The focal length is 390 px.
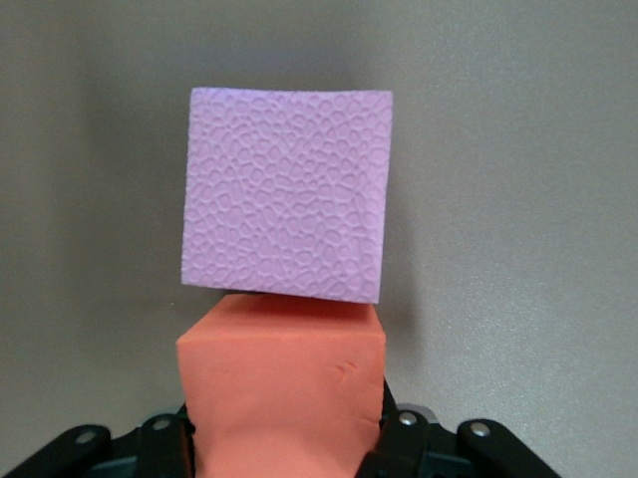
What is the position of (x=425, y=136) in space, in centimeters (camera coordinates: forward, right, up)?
(16.5, 4.5, 4.5)

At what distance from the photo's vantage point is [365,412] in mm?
115

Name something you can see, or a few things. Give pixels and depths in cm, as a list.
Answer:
- orange block [282, 389]: 11.3 cm

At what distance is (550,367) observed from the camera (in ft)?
0.527

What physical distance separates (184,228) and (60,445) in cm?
6.6

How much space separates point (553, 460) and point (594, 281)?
0.078 m

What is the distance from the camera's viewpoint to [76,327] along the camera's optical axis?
192 millimetres

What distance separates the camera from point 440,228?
0.166 m

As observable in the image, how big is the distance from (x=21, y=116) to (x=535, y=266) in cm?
25.5

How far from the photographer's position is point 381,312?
0.171m

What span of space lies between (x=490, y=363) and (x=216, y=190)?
13.4cm

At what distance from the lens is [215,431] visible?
11.4 cm

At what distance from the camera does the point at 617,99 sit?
15.4 centimetres

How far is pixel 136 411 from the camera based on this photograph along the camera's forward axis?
18.8 centimetres

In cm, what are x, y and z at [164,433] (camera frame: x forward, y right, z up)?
(10.7, -4.4, -5.4)

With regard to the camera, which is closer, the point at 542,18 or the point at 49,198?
the point at 542,18

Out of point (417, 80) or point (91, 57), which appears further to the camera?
point (91, 57)

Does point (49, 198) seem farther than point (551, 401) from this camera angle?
Yes
